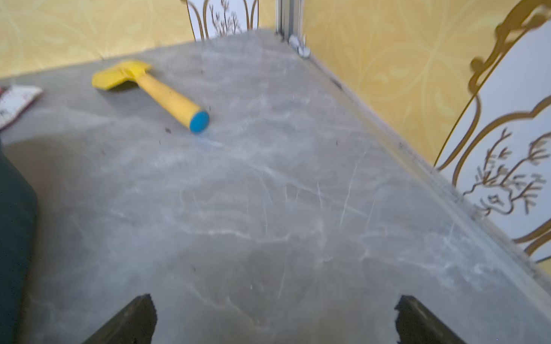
Q1. Along the viewing direction, how far away is point (17, 138) (cm)?
A1. 26.1 centimetres.

Q2. What's the distance between point (449, 31) and point (23, 247) (cm)?
A2. 39.4 centimetres.

Q3. Would you say point (449, 31) or point (79, 232) is farther from the camera?
A3. Point (449, 31).

Q4. depth from camera for point (323, 178)
Answer in cm.
A4. 23.7 centimetres.

Q5. quick q: point (372, 91) farther from cam than point (6, 271)? Return a boolean.
A5. True

Q6. What distance is point (23, 247) from the camera at (cm)?
A6. 16.8 centimetres.

Q7. how far is it point (17, 138) to point (323, 178)
Answer in cm.
A7. 32.6 centimetres.

